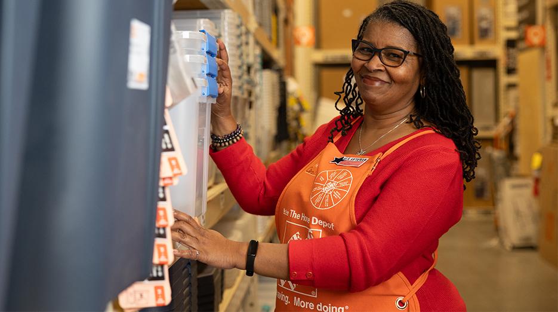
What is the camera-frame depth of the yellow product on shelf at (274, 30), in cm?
367.5
